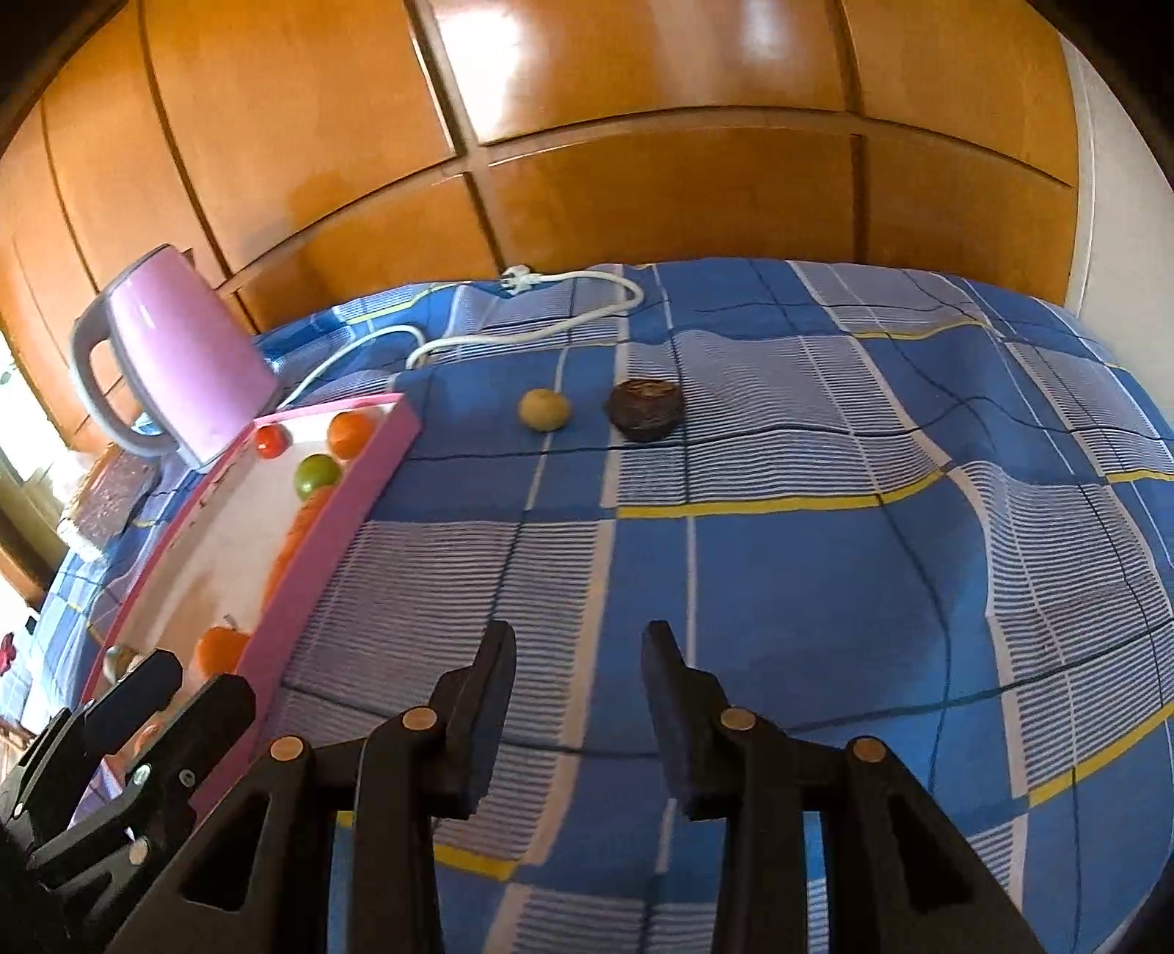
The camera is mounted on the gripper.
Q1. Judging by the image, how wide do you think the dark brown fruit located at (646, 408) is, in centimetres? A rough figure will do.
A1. Looks like 4 centimetres.

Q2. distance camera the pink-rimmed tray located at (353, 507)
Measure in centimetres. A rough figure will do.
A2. It's roughly 23 centimetres from the lens.

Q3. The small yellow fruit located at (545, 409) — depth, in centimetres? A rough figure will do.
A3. 25 centimetres.

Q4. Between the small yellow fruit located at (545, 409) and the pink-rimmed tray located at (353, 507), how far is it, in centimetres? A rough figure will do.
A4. Approximately 12 centimetres.

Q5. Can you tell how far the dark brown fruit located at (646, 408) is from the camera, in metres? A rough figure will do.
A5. It's 0.23 metres away.

